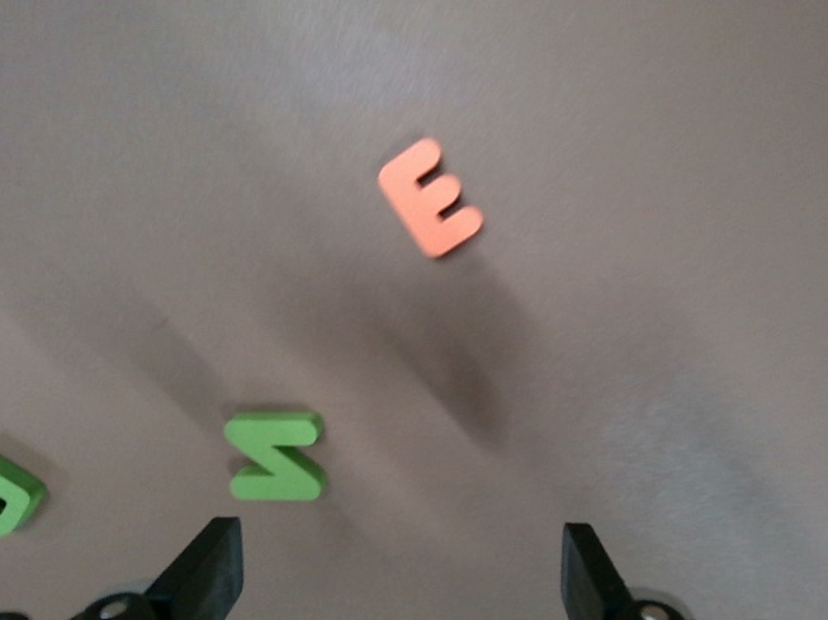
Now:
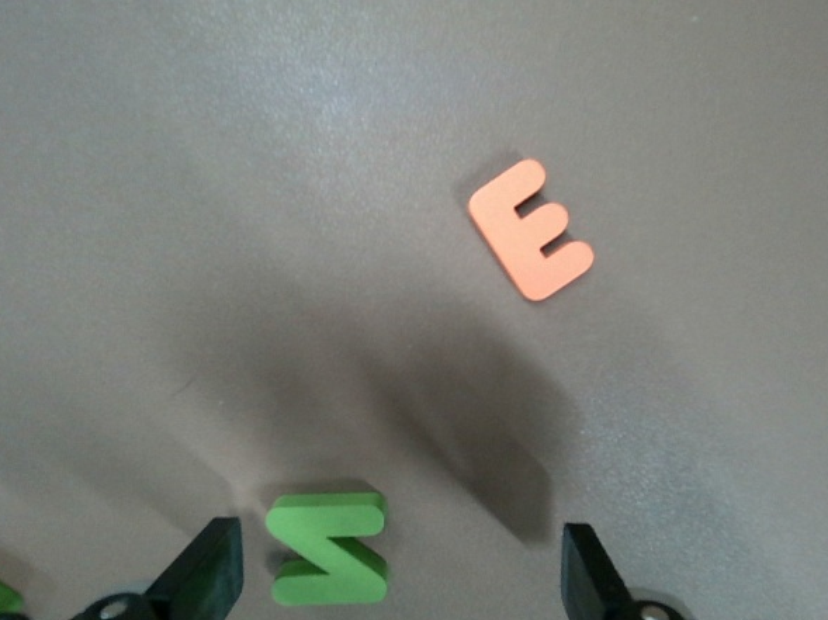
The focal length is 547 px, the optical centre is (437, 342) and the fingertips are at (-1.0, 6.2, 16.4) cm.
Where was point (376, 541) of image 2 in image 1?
[312, 449]
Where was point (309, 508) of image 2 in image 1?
[258, 421]
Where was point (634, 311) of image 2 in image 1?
[523, 266]
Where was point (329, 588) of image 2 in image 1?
[275, 486]
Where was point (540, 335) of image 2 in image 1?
[443, 284]
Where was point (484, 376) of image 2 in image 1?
[400, 317]
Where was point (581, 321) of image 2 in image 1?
[478, 273]
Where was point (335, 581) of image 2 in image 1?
[279, 481]
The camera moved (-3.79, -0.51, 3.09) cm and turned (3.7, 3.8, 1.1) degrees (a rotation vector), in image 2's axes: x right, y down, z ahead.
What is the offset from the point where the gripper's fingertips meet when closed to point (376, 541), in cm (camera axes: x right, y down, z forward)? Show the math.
Match in image 1: (312, 449)
Lens distortion: small
Without the rotation = (312, 449) rotated by (-3.7, -3.8, -1.1) degrees = (273, 491)
Disparity in x = 273 − 376 = -103 px
Pixels from centre = 273 − 437 = -164 px
Depth = (focal length × move right − pixels from centre × move ahead) / disparity = (547 × (-3.79) − (-164) × 3.09) / (-103) = (-2073.13 − (-506.76)) / (-103) = -1566.37 / (-103) = 15.2 cm
Right of the camera = (x − centre x) × depth / focal length = (376 − 437) × 15.2 / 547 = -1.7 cm
Down from the camera = (y − centre y) × depth / focal length = (541 − 342) × 15.2 / 547 = 5.5 cm
Offset = (right, down, depth) − fingertips = (-1.7, 5.5, 15.2) − (-1.0, 6.2, 16.4) = (-0.7, -0.7, -1.2) cm
Between the fingers? yes
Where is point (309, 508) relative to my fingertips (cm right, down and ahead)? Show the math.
Match in image 1: (258, 421)
Lens distortion: small
Without the rotation = (258, 421) rotated by (-3.7, -3.8, -1.1) degrees = (216, 464)
Disparity in x = 216 − 309 = -93 px
Pixels from centre = 216 − 437 = -221 px
Depth = (focal length × move right − pixels from centre × move ahead) / disparity = (547 × (-3.79) − (-221) × 3.09) / (-93) = (-2073.13 − (-682.89)) / (-93) = -1390.24 / (-93) = 14.9 cm
Right of the camera = (x − centre x) × depth / focal length = (309 − 437) × 14.9 / 547 = -3.5 cm
Down from the camera = (y − centre y) × depth / focal length = (508 − 342) × 14.9 / 547 = 4.5 cm
Offset = (right, down, depth) − fingertips = (-3.5, 4.5, 14.9) − (-1.0, 6.2, 16.4) = (-2.5, -1.7, -1.5) cm
Between the fingers? no
